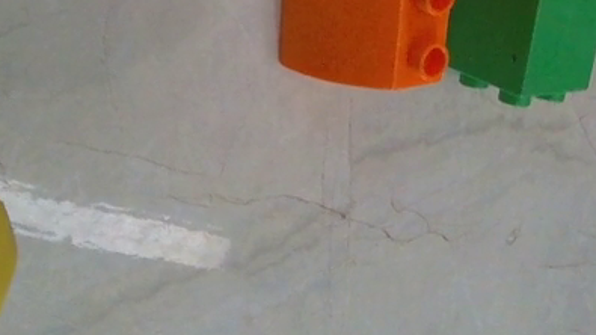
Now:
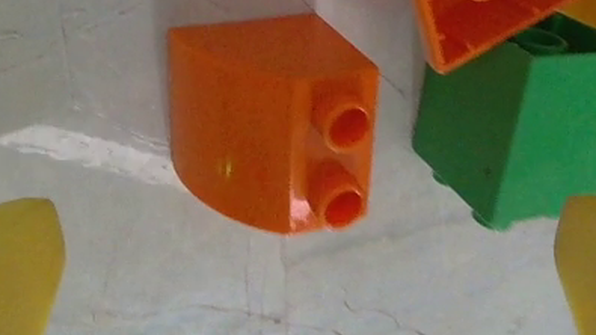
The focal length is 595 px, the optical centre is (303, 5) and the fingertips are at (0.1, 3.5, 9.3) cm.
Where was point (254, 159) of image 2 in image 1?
[368, 27]
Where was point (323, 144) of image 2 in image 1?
[423, 8]
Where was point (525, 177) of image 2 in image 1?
[543, 58]
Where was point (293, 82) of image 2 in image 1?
out of view
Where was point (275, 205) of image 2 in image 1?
[383, 63]
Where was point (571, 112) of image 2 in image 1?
[570, 8]
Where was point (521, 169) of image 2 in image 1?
[539, 51]
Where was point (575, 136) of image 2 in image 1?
[573, 29]
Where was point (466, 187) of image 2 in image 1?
[496, 75]
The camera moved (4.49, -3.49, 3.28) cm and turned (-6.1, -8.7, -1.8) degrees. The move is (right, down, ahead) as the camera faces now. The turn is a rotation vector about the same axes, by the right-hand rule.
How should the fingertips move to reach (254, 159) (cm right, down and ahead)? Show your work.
Match in image 1: (368, 27)
Lens distortion: small
Without the rotation = (368, 27) rotated by (6.1, 8.7, 1.8) degrees = (462, -33)
Shift in x = 462 - 254 = 208 px
Pixels from centre = 462 - 303 = 159 px
Depth = (focal length * move right - pixels from centre * move ahead) / shift = (595 * 4.49 - 159 * 3.28) / 208 = (2671.55 - 521.52) / 208 = 2150.03 / 208 = 10.3 cm
Right of the camera = (x - centre x) * depth / focal length = (254 - 303) * 10.3 / 595 = -0.8 cm
Down from the camera = (y - centre y) * depth / focal length = (159 - 5) * 10.3 / 595 = 2.7 cm
Offset = (right, down, depth) - fingertips = (-0.8, 2.7, 10.3) - (0.1, 3.5, 9.3) = (-0.9, -0.8, 1.0) cm
Between the fingers? maybe
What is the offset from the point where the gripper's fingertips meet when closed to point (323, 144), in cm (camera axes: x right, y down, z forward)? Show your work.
Match in image 1: (423, 8)
Lens distortion: small
Without the rotation = (423, 8) rotated by (6.1, 8.7, 1.8) degrees = (523, -52)
Shift in x = 523 - 323 = 200 px
Pixels from centre = 523 - 303 = 220 px
Depth = (focal length * move right - pixels from centre * move ahead) / shift = (595 * 4.49 - 220 * 3.28) / 200 = (2671.55 - 721.6) / 200 = 1949.95 / 200 = 9.7 cm
Right of the camera = (x - centre x) * depth / focal length = (323 - 303) * 9.7 / 595 = 0.3 cm
Down from the camera = (y - centre y) * depth / focal length = (144 - 5) * 9.7 / 595 = 2.3 cm
Offset = (right, down, depth) - fingertips = (0.3, 2.3, 9.7) - (0.1, 3.5, 9.3) = (0.2, -1.2, 0.4) cm
Between the fingers? maybe
